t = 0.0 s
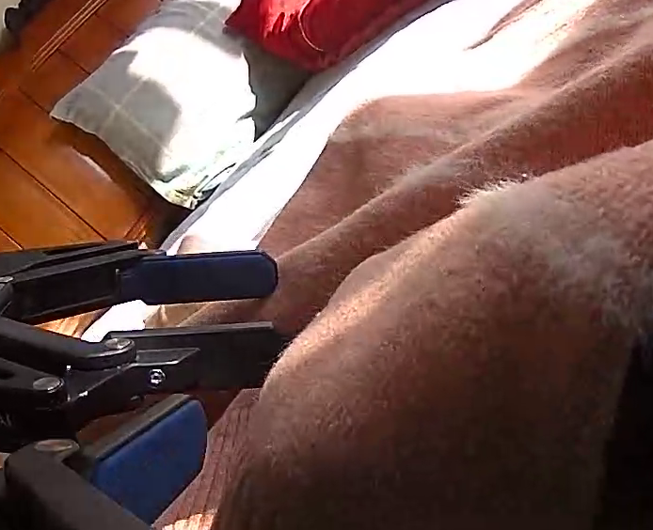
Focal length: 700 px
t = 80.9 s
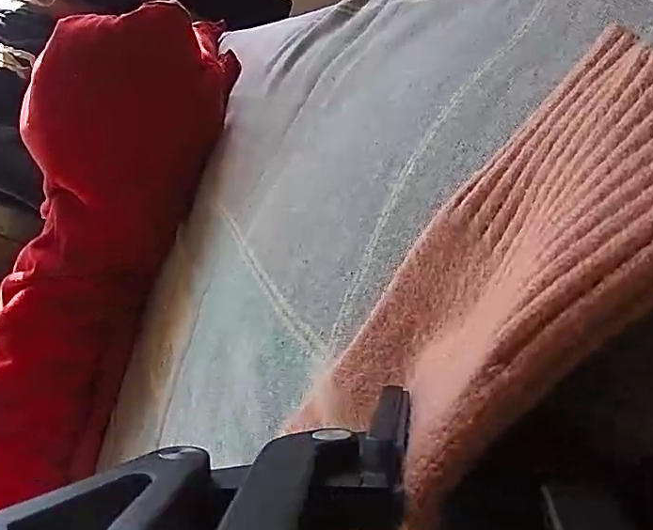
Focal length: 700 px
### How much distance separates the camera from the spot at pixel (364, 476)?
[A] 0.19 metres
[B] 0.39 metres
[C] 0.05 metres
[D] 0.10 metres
[D]

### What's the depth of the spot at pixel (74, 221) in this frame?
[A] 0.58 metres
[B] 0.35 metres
[A]

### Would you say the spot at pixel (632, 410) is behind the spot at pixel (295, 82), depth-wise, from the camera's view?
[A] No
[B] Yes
[A]

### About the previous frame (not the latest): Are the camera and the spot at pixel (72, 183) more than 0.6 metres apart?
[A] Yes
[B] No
[A]

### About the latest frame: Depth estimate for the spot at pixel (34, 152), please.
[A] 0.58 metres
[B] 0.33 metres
[A]

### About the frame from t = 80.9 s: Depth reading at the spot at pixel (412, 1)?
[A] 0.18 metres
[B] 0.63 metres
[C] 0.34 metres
[C]

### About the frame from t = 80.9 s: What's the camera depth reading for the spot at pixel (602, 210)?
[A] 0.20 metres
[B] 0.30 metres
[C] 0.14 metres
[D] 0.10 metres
[D]

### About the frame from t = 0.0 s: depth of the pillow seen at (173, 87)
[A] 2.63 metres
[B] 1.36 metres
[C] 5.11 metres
[B]

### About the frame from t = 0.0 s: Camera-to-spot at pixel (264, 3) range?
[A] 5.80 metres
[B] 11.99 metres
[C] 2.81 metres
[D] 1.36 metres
[D]

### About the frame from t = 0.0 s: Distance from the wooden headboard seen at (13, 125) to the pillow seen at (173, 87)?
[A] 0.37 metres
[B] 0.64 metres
[A]

